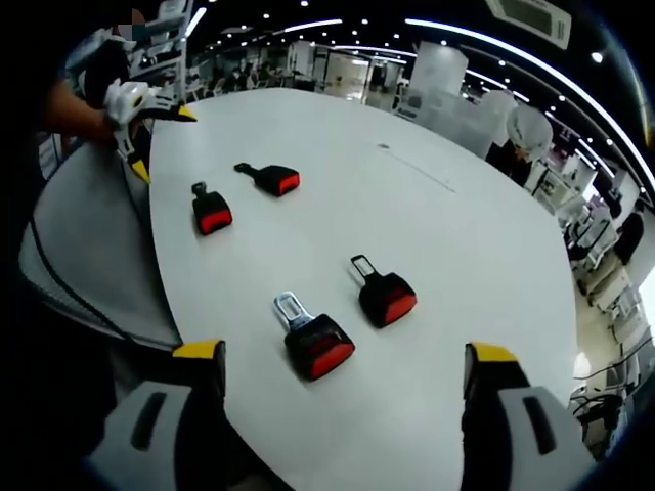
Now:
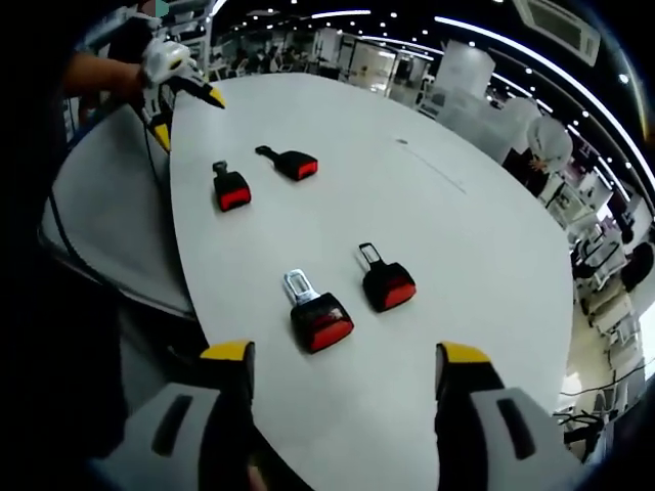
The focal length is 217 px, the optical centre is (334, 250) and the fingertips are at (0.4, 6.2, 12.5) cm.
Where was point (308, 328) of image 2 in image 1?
[305, 355]
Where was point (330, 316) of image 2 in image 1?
[328, 340]
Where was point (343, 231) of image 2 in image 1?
[332, 245]
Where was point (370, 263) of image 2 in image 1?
[365, 276]
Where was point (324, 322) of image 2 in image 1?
[323, 347]
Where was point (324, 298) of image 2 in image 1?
[320, 320]
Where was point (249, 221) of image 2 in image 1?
[232, 243]
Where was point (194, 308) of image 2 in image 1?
[182, 339]
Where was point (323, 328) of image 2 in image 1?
[322, 353]
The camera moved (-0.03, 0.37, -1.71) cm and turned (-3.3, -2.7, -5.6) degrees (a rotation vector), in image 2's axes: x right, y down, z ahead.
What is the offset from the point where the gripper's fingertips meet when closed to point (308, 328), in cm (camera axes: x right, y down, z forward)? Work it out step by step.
Match in image 1: (305, 355)
Lens distortion: small
Corrected for the turn = (305, 355) rotated by (3.3, 2.7, 5.6) degrees = (307, 337)
Shift in y = 337 - 328 = 9 px, too small to triangulate
Depth by eye ≈ 18.6 cm
Right of the camera ≈ -2.4 cm
Down from the camera ≈ 7.1 cm
From the fingertips = (right, down, depth) - fingertips = (-2.4, 7.1, 18.6) - (0.4, 6.2, 12.5) = (-2.8, 0.9, 6.1) cm
Is that point where the fingertips would close? no
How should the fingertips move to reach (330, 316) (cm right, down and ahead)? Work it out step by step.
Match in image 1: (328, 340)
Lens distortion: small
Corrected for the turn = (328, 340) rotated by (3.3, 2.7, 5.6) degrees = (330, 325)
Shift in y = 325 - 316 = 9 px, too small to triangulate
Depth by eye ≈ 19.5 cm
Right of the camera ≈ -0.4 cm
Down from the camera ≈ 6.1 cm
From the fingertips = (right, down, depth) - fingertips = (-0.4, 6.1, 19.5) - (0.4, 6.2, 12.5) = (-0.8, -0.1, 7.0) cm
Is that point where the fingertips would close? no
